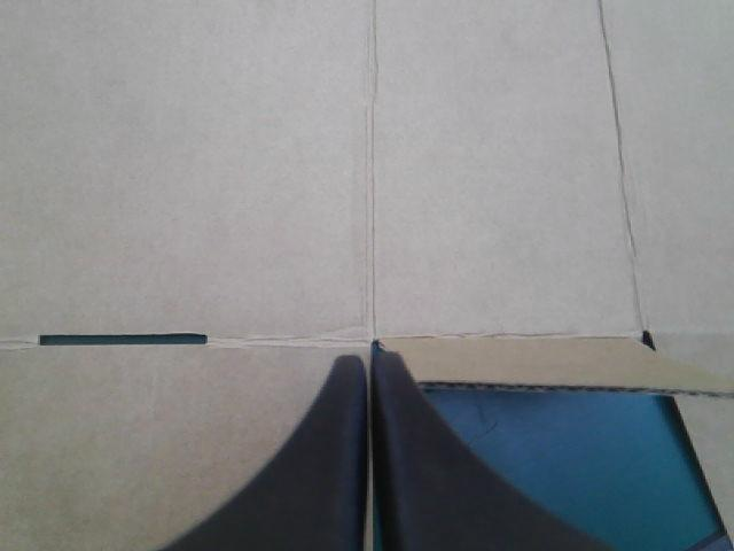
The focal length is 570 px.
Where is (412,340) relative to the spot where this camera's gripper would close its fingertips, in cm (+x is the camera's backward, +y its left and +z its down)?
(-10.6, -1.8, 0.6)

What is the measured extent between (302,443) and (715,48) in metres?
0.281

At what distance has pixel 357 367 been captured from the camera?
0.353 ft

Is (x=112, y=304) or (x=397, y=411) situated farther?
(x=112, y=304)

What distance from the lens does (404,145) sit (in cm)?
24.8

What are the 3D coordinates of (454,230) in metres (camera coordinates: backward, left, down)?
(-0.240, -0.039, -0.007)

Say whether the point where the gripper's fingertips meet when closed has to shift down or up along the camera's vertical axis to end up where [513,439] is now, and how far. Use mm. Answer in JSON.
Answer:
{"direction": "down", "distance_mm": 39}

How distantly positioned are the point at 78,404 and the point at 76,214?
0.076m

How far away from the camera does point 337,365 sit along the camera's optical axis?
111mm

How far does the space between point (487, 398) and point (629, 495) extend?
6.2 centimetres

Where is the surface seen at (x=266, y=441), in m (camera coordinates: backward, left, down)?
(-0.218, 0.037, 0.074)

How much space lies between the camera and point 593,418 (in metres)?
0.222

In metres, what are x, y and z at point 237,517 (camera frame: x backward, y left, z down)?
(-0.064, 0.014, 0.030)

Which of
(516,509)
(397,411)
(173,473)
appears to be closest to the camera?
(516,509)

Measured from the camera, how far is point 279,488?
2.80 inches

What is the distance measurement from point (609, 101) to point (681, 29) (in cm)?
5.4

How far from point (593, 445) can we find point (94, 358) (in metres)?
0.195

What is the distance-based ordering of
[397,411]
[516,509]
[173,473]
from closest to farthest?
[516,509] → [397,411] → [173,473]

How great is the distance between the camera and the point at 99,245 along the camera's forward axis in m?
0.233

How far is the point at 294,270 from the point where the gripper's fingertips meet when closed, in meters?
0.119

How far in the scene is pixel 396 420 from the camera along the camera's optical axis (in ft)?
0.289

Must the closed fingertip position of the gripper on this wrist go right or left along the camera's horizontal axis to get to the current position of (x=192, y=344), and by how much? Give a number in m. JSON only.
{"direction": "left", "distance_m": 0.069}

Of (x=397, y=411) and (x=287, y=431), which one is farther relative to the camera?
(x=287, y=431)

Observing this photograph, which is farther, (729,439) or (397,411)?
(729,439)

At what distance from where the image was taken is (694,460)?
219 mm

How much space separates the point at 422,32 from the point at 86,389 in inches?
8.18

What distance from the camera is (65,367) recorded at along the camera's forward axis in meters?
0.221
